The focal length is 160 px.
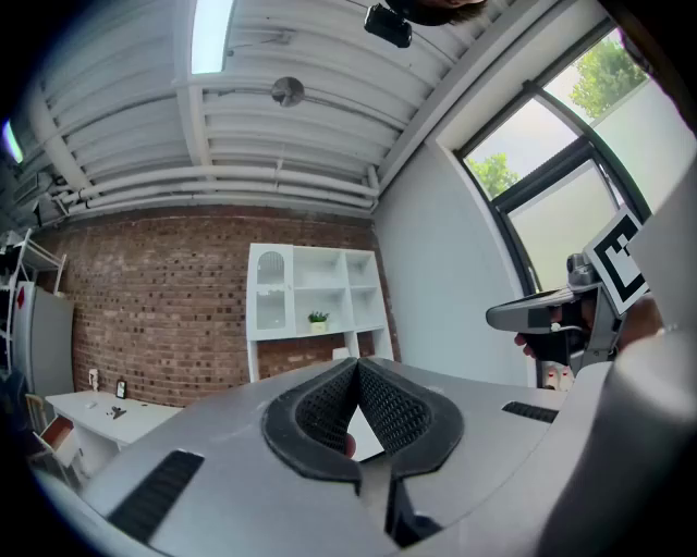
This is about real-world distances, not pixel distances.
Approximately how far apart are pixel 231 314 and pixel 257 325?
414mm

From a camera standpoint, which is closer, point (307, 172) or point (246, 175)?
point (246, 175)

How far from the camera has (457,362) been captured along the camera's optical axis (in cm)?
101.8

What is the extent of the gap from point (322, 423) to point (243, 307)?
1391mm

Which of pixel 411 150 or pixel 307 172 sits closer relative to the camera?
pixel 411 150

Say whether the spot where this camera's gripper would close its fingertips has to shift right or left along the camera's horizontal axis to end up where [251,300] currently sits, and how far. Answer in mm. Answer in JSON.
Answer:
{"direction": "left", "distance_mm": 639}

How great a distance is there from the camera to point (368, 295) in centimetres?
148.4

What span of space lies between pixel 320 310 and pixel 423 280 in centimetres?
91.1

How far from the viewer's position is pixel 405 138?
1237 mm

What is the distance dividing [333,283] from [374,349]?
0.705m

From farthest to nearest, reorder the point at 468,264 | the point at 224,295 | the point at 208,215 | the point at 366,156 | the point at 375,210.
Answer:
the point at 375,210
the point at 366,156
the point at 208,215
the point at 224,295
the point at 468,264

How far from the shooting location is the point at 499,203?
2.978ft

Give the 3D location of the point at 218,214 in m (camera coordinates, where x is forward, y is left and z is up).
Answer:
(1.286, 1.304, 0.607)

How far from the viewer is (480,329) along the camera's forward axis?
0.900 m

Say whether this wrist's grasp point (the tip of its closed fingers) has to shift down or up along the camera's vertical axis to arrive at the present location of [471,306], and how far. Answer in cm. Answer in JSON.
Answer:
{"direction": "down", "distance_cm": 14.7}

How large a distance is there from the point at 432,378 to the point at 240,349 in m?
1.406

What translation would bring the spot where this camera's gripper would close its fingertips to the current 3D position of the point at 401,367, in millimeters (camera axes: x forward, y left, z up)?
(-18, -22, -2)

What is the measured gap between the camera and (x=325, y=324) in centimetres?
123.1

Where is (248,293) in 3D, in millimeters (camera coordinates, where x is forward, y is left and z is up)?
(934, 652, -102)

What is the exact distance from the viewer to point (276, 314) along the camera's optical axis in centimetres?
96.7

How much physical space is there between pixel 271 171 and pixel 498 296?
187.7cm

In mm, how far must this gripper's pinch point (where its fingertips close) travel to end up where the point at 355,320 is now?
1372

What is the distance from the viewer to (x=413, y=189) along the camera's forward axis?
1.418 metres

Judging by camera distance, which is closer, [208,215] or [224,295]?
[224,295]

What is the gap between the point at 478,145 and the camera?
3.329ft

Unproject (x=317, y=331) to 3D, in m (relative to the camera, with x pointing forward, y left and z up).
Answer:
(1.174, 0.260, -0.404)

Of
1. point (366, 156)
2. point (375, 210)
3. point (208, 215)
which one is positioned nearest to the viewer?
point (208, 215)
